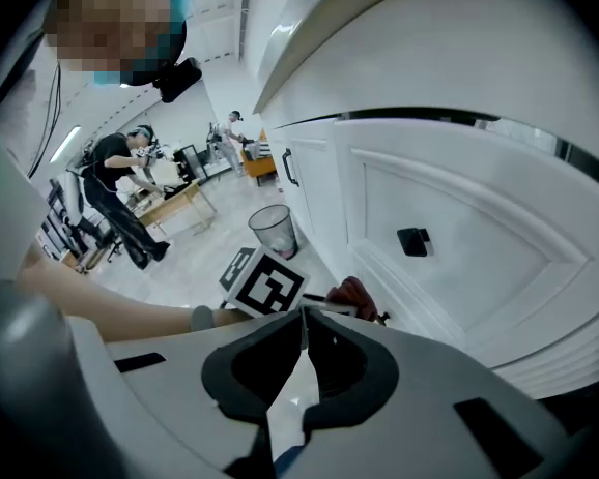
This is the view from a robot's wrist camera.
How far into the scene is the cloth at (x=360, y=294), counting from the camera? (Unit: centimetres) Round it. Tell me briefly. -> 23cm, roughly.
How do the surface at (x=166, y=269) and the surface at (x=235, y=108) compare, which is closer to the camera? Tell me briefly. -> The surface at (x=166, y=269) is closer to the camera.
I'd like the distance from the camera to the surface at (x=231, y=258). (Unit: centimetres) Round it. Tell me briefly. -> It's about 106cm away.
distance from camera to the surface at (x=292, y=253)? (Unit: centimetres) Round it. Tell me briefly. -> Around 90cm.
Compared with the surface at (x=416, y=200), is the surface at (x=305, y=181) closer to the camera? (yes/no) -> no
